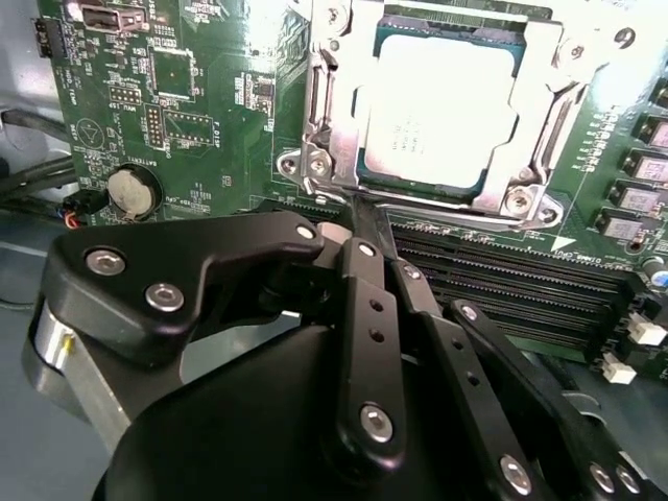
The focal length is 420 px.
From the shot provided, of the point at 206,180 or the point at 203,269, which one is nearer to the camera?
the point at 203,269

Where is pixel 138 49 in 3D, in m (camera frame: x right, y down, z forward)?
(-0.070, -0.071, 0.147)

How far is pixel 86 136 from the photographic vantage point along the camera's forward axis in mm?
170

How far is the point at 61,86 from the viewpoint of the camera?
16.1 cm

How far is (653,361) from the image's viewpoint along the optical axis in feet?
0.547

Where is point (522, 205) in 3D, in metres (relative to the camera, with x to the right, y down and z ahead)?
(0.064, -0.014, 0.140)

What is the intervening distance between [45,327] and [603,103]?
0.509 feet

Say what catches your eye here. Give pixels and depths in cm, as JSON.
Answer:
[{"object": "green motherboard", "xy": [198, 95], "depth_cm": 15.1}, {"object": "coin battery", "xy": [133, 190], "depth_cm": 17.1}, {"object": "cpu", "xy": [437, 103], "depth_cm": 12.8}]

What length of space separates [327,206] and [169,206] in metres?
0.071

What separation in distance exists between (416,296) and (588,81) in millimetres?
81

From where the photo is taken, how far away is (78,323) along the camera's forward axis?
0.071 m

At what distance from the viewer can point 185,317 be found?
0.072 meters

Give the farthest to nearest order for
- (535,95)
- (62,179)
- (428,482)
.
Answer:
(62,179) > (535,95) > (428,482)

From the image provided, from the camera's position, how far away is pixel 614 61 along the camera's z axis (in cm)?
11.8

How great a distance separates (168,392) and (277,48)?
0.371 ft

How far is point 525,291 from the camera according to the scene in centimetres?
16.0

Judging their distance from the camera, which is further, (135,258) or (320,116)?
(320,116)

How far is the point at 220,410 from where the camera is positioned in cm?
6.4
